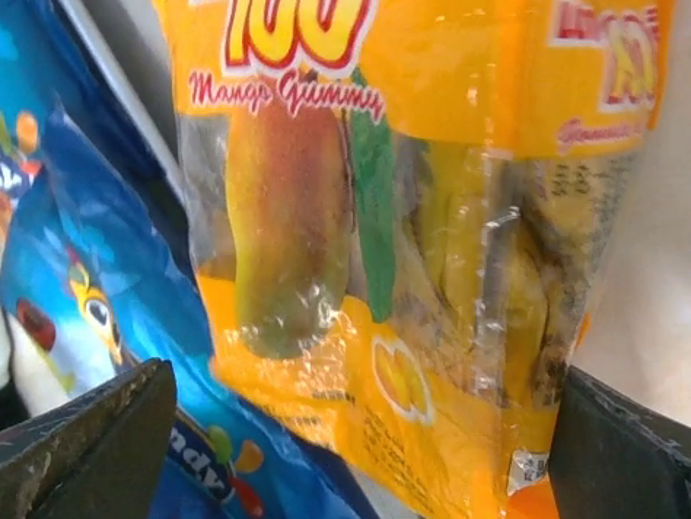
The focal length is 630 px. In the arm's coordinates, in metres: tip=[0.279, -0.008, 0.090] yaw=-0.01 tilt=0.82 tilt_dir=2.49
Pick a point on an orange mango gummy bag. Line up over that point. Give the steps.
Orange mango gummy bag: at (419, 72)
Where the gripper would land: (511, 273)
Error right in the image ≈ 0.018 m (measured in the arm's xy plane; from this camera angle, the point appears left of the landing spot)
Error up in the image ≈ 0.069 m
Image right, in the arm's axes = (cos(yaw), sin(yaw)) = (cos(-0.01), sin(-0.01)) = (1.000, -0.010)
Image up, in the arm's axes = (-sin(yaw), cos(yaw)) = (0.010, 1.000)
Move = error right * image right + error up * image up = 0.018 * (1.000, -0.010) + 0.069 * (0.010, 1.000) = (0.019, 0.069) m
New position = tip + move = (0.279, -0.008) + (0.019, 0.069) = (0.298, 0.061) m
Length of the move = sqrt(0.019^2 + 0.069^2) = 0.072 m
Lined up before moving (within 0.02 m)? 0.072 >= 0.02, so no
